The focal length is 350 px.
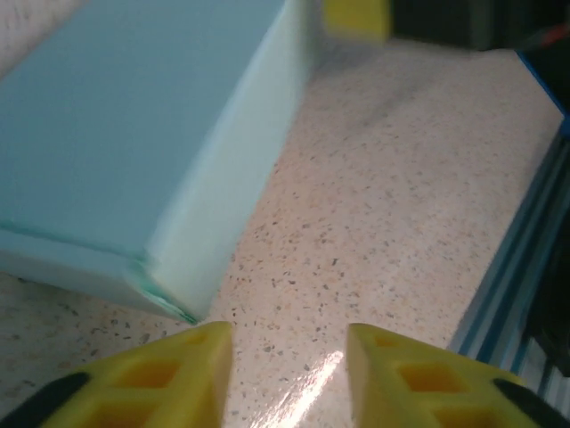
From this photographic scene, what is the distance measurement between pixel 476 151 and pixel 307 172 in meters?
0.209

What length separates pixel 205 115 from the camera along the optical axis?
10.7cm

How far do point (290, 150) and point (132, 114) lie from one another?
134mm

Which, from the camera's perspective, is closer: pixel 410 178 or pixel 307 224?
pixel 307 224

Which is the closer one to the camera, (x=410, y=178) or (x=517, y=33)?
(x=517, y=33)

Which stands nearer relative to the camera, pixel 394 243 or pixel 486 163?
pixel 394 243

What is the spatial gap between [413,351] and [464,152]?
30.9 centimetres

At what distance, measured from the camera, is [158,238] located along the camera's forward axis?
0.283ft

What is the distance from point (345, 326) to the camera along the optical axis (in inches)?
8.00

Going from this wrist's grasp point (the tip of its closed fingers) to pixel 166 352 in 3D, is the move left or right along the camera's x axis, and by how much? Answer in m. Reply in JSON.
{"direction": "left", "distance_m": 0.026}

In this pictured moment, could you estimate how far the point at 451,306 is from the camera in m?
0.249

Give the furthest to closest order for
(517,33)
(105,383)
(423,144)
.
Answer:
(423,144) > (517,33) > (105,383)

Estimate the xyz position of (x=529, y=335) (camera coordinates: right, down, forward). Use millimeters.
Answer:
(200, 100, 280)

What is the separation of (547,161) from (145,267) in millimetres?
483

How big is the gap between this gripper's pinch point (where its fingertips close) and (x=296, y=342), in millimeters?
100

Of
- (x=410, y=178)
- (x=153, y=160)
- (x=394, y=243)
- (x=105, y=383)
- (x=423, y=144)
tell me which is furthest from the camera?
(x=423, y=144)

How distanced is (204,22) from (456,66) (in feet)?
1.158

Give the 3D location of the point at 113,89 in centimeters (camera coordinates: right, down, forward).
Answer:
(-5.9, -4.3, 11.8)

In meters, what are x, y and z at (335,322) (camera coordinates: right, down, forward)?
(0.029, 0.063, 0.202)

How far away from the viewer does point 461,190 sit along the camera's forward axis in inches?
12.03

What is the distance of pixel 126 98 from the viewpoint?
0.115 metres

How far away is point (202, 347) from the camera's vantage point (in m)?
0.075

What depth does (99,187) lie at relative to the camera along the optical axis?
9.5 cm

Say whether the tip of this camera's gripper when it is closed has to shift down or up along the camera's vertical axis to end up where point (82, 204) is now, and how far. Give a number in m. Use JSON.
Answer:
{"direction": "up", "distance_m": 0.037}

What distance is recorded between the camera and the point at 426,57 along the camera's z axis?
1.196 ft

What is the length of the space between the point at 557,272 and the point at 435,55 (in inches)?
9.90

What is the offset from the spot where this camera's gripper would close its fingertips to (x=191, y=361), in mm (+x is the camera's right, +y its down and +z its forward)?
(-20, -5, -24)
